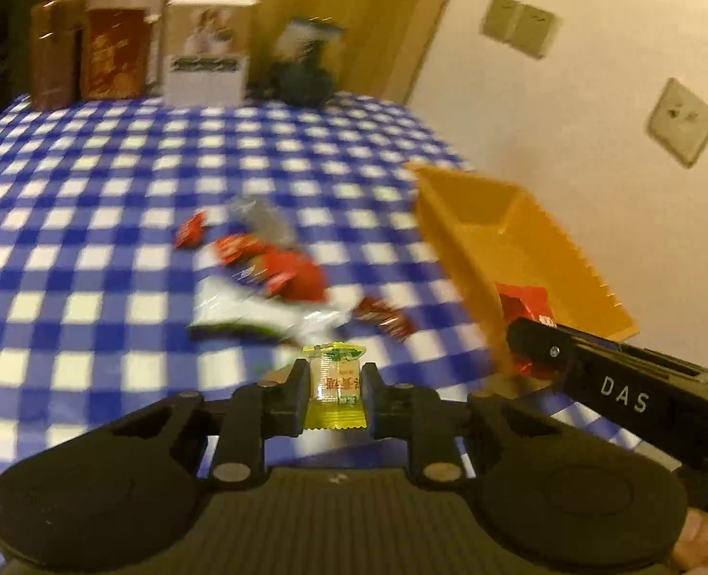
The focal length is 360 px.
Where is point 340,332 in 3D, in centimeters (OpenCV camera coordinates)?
(-1.1, 3.6, 28.5)

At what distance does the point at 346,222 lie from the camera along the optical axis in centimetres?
38.9

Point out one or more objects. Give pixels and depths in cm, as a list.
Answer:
- yellow candy (336, 387): 13.3 cm

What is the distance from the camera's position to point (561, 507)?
1.80 inches

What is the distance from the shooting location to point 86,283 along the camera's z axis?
9.30 inches

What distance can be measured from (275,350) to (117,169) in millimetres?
300

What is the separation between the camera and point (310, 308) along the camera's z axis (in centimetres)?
26.2

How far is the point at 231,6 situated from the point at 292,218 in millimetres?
360

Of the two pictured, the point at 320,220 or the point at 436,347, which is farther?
the point at 320,220

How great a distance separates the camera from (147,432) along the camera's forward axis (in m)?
0.071

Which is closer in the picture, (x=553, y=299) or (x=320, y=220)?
(x=320, y=220)

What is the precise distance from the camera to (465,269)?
33.1 cm

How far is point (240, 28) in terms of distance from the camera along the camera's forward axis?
0.418 metres

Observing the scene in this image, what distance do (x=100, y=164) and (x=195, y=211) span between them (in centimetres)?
16.2

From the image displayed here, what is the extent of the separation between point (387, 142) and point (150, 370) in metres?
0.521

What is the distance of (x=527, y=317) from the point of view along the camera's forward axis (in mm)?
175

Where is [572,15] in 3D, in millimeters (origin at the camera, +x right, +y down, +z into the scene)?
(350, -420, 359)

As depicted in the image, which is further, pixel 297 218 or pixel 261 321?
pixel 297 218
